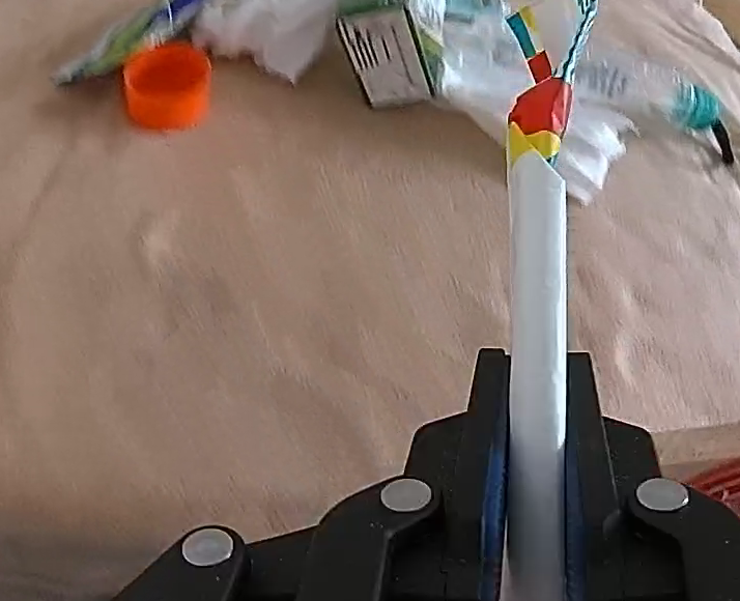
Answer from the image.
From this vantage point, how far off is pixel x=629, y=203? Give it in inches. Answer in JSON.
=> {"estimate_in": 13.9}
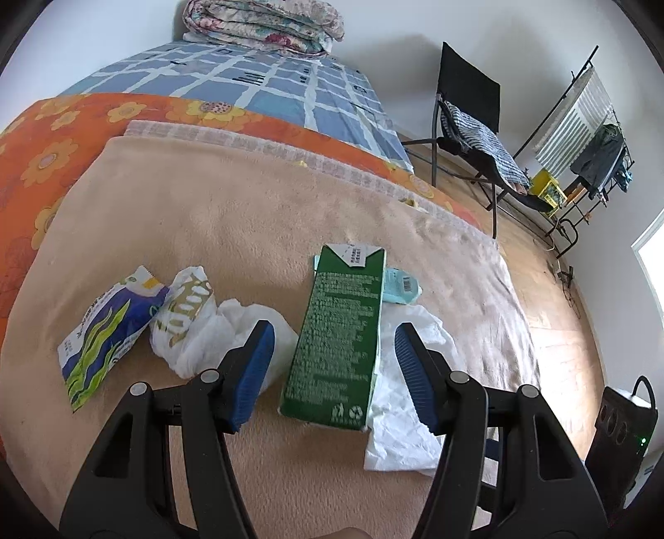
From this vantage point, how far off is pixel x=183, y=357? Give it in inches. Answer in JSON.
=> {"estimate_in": 4.4}
